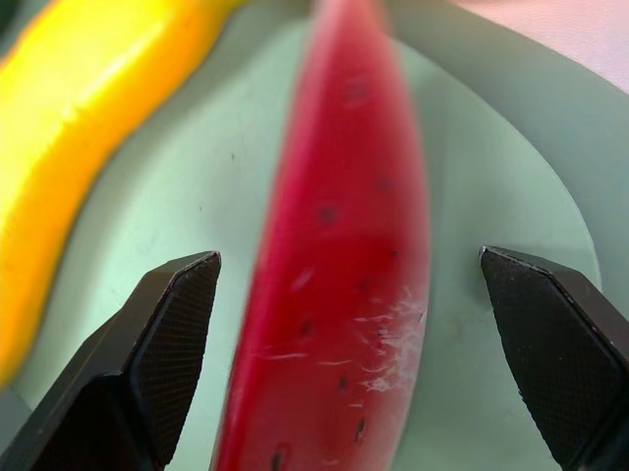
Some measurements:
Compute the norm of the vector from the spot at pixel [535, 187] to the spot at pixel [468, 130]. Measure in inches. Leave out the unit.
0.9

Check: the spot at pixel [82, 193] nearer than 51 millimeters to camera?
No

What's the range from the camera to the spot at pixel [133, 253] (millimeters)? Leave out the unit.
129

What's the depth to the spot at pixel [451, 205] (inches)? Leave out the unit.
4.1

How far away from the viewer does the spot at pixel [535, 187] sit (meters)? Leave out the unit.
0.100

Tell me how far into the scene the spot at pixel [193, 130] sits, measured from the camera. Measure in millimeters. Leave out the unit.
125

